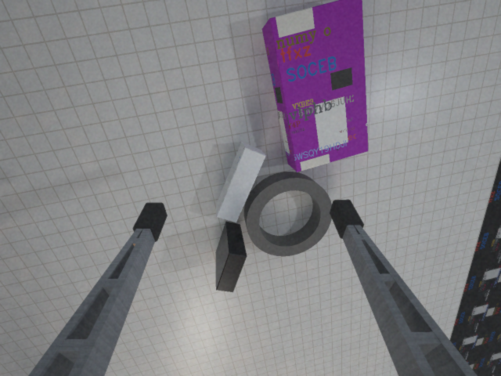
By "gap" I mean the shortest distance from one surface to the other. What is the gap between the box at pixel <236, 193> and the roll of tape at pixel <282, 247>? 1 cm
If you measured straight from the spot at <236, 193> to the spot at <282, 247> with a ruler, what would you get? 10 cm
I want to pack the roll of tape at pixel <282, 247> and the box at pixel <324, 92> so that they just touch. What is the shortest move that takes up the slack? 1 cm
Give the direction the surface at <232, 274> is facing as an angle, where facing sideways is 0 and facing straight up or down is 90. 90 deg
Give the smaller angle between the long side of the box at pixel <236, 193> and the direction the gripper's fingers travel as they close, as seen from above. 66 deg
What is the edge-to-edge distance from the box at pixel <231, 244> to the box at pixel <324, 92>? 10 cm
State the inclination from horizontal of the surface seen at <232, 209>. 0 deg
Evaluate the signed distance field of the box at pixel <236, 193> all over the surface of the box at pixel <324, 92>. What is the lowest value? 3 cm
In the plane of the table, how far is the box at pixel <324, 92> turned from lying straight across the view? 76 deg
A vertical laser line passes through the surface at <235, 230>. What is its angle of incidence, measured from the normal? 90 deg
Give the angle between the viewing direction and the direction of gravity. 23 deg
